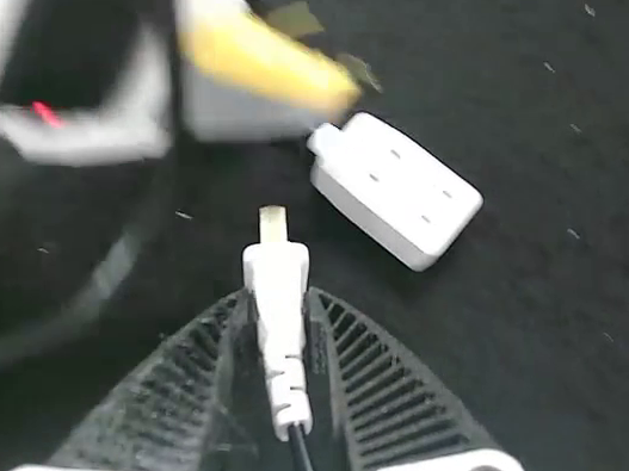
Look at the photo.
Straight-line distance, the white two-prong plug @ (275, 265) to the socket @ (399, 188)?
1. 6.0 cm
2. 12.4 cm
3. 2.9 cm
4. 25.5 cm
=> 1
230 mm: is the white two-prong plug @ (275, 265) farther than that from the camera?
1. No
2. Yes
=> 1
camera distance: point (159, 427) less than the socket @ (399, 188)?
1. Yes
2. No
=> 1
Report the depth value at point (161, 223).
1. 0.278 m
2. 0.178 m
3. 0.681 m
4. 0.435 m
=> 2
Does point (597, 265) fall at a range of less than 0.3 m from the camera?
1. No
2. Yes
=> 2
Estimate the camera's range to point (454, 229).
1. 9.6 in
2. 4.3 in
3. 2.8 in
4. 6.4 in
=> 4
